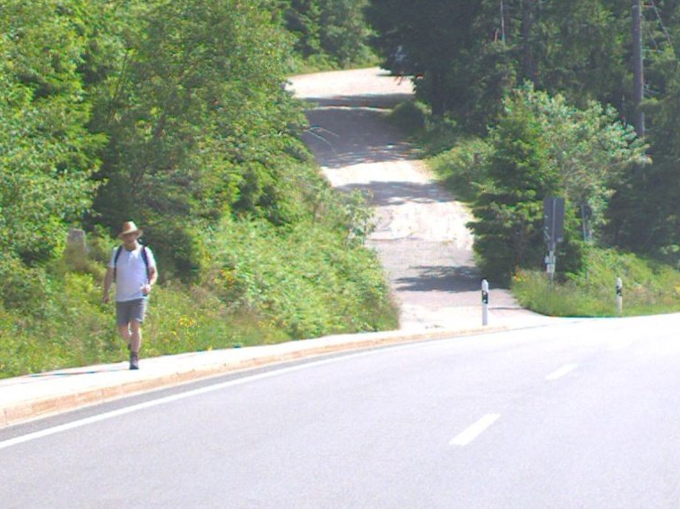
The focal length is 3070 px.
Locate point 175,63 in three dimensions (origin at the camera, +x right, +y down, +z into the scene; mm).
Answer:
(-2891, -3330, 54311)

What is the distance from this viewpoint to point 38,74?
3951 centimetres

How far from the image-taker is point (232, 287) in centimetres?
5524

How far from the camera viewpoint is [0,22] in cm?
3508

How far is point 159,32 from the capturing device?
55.0 metres

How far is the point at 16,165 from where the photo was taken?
3791 centimetres

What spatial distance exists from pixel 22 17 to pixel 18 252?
3493 millimetres

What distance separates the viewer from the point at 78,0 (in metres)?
48.9

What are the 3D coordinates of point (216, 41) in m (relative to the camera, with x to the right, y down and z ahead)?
(-2.17, -3.74, 54.54)

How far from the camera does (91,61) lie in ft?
159

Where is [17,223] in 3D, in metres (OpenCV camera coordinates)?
(-3.84, -0.37, 36.91)

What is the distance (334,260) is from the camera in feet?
208

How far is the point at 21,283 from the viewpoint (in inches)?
1613
